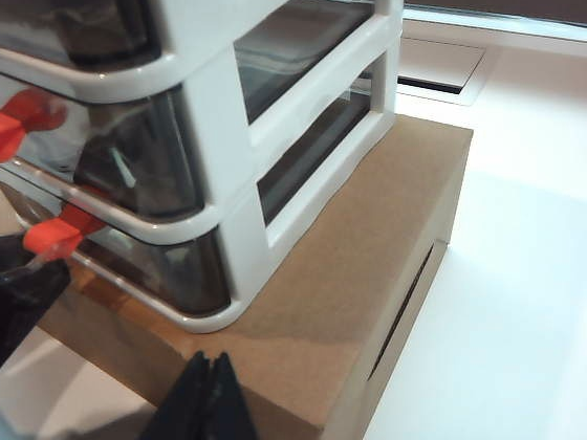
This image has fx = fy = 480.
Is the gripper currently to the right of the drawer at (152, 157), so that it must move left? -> yes
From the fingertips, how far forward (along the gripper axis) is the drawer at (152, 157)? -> about 4.9 centimeters
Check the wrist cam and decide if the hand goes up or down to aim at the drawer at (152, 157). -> up
